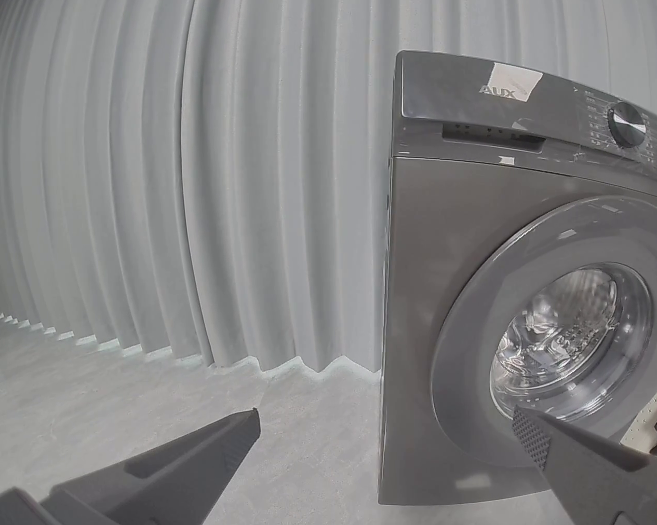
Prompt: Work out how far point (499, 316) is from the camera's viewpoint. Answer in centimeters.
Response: 27.6

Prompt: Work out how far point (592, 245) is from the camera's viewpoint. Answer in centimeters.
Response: 22.5

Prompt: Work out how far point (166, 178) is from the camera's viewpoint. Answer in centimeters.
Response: 86.8

